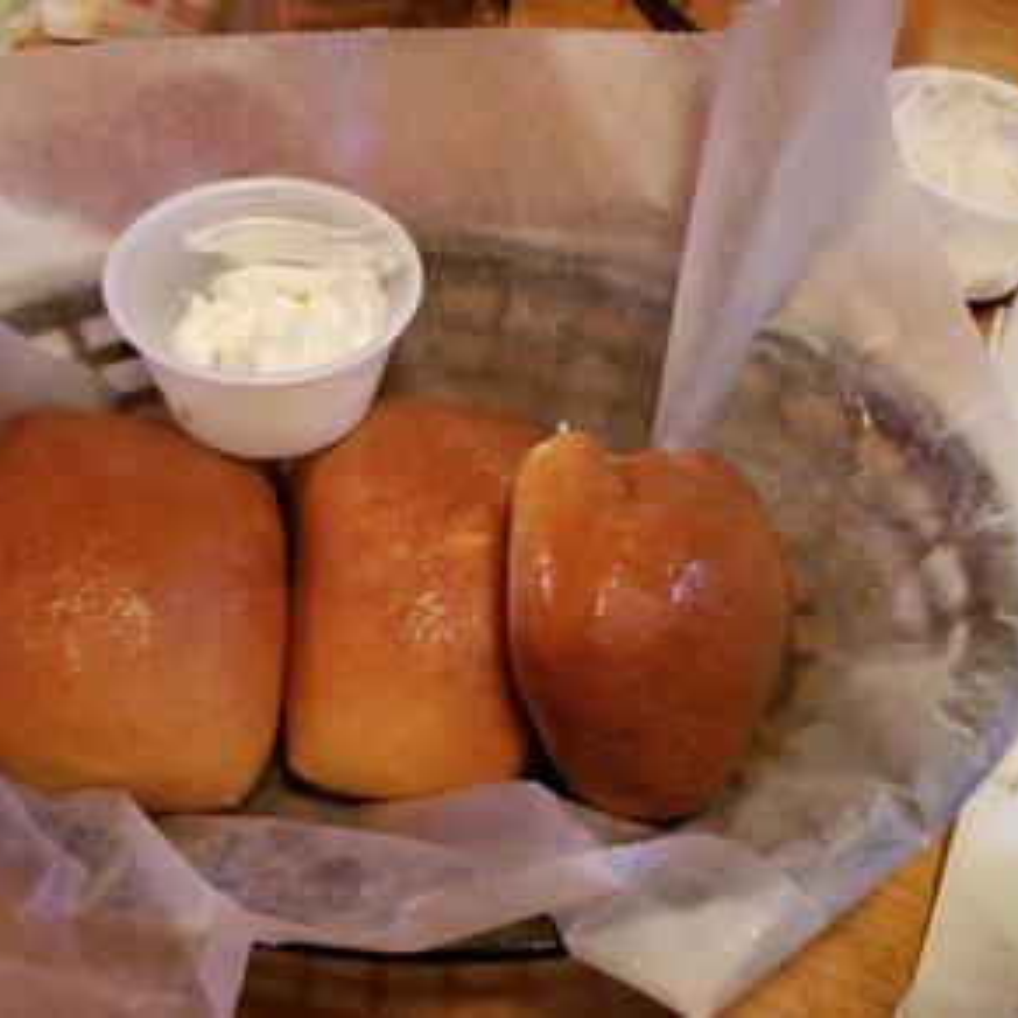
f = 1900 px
(1) depth of the clear plastic cup rim near [267, 187]
A: 755 mm B: 393 mm C: 204 mm
Solution: B: 393 mm
(2) Can you tell how far the golden brown bread roll near [120, 610] is from the camera?
A: 520 mm B: 144 mm C: 339 mm D: 221 mm
Solution: C: 339 mm
(3) distance from camera to the plastic condiment cup near [243, 393]?
A: 189 mm B: 364 mm
Solution: B: 364 mm
